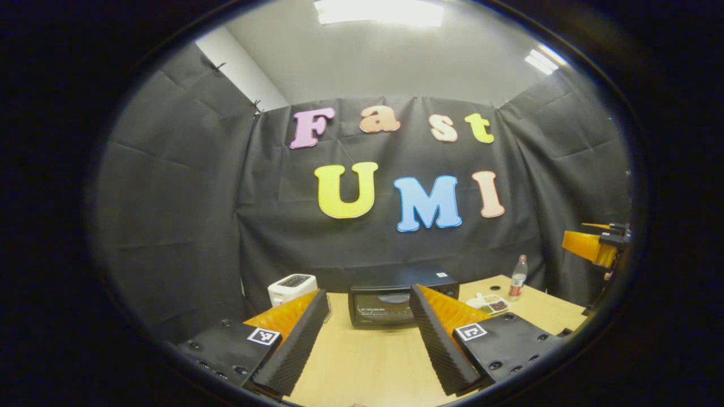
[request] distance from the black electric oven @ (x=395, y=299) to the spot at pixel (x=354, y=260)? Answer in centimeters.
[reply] 43.6 cm
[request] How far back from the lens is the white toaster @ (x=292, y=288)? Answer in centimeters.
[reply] 58.0 cm
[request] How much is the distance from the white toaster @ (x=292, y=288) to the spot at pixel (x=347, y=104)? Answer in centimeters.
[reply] 132.3 cm
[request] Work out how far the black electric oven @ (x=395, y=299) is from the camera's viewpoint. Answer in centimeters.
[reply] 49.2 cm
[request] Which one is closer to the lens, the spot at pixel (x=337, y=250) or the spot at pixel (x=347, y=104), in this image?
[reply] the spot at pixel (x=337, y=250)
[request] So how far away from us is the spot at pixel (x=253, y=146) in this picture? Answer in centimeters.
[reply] 103.8 cm
